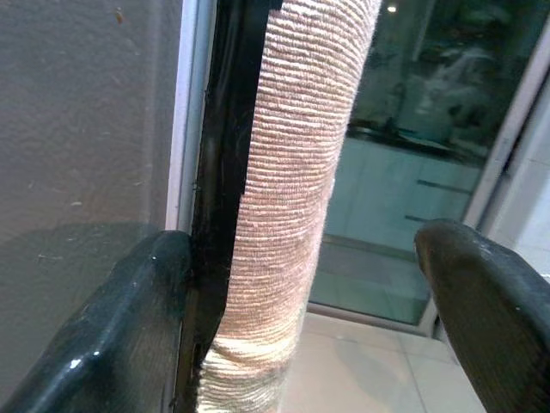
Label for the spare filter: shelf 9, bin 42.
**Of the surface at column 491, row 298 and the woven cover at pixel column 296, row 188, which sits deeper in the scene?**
the woven cover at pixel column 296, row 188

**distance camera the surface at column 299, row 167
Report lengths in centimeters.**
9.2 centimeters

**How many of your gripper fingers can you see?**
I can see two of my gripper fingers.

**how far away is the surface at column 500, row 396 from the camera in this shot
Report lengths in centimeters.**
6.4 centimeters

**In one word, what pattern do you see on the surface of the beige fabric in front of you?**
Ribbed

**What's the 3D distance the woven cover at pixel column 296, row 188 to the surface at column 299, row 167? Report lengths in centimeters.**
0.6 centimeters

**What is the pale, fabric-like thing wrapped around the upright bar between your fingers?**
A handle cover

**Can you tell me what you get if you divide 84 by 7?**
It's 12

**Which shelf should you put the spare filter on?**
The spare filter should go on shelf 9.

